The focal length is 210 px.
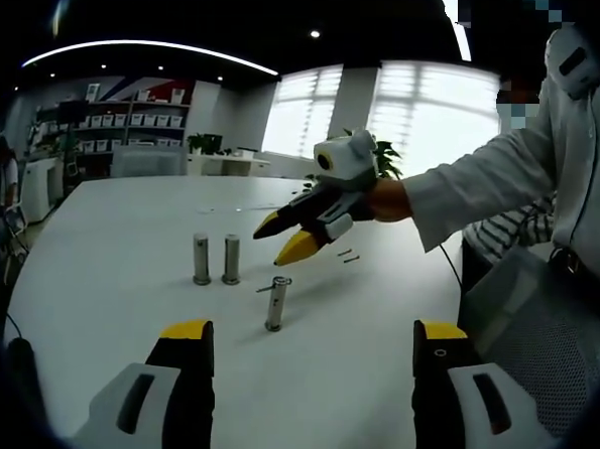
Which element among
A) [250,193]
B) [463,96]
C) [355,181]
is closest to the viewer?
[355,181]

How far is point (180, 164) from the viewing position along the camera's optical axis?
957mm

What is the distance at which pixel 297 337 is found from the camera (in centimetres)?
20.2

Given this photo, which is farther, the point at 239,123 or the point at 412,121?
the point at 239,123

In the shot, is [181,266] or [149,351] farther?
[181,266]

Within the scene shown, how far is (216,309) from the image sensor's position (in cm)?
21.4

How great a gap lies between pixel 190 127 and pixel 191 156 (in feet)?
7.86

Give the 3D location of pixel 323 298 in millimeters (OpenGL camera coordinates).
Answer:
(31, -101, -278)

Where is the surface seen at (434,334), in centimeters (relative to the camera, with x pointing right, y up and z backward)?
(6.6, -5.4, -7.9)

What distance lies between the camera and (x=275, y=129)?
13.200 feet

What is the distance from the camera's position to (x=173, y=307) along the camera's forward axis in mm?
196

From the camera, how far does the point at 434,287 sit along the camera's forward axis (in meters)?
0.36

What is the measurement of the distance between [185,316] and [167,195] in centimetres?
53.7

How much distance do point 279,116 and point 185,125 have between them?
232.2 cm

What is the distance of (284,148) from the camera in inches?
152.20

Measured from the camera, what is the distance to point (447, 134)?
1.92 meters

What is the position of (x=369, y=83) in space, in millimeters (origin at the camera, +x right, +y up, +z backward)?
(982, 2078, -2486)

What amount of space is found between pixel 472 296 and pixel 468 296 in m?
0.01

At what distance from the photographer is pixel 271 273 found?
316 millimetres

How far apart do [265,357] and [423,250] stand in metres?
0.58

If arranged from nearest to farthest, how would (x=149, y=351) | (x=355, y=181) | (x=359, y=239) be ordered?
(x=149, y=351)
(x=355, y=181)
(x=359, y=239)

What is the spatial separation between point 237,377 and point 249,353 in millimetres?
30

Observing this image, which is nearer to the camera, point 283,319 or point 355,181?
point 283,319
